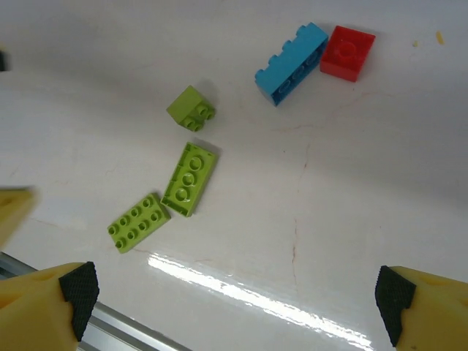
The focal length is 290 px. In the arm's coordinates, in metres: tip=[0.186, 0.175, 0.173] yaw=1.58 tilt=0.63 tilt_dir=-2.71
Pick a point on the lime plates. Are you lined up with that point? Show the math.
Lime plates: pixel (189, 178)
Where the gripper would land if it went straight down: (289, 232)
Offset right in the image ≈ -0.093 m
Offset up in the image ≈ 0.048 m
Image right, in the arm's axes = (cos(yaw), sin(yaw)) = (cos(1.58), sin(1.58)) = (-0.009, 1.000)
Image up, in the arm's axes = (-sin(yaw), cos(yaw)) = (-1.000, -0.009)
Move = offset right × image right + offset up × image up = -0.093 × (-0.009, 1.000) + 0.048 × (-1.000, -0.009) = (-0.047, -0.093) m
Target = tip + move = (0.186, 0.175) + (-0.047, -0.093) = (0.139, 0.082) m
Length of the move = √((-0.047)² + (-0.093)²) = 0.104 m
Lined up (within 0.02 m)? 0.104 ≥ 0.02, so no
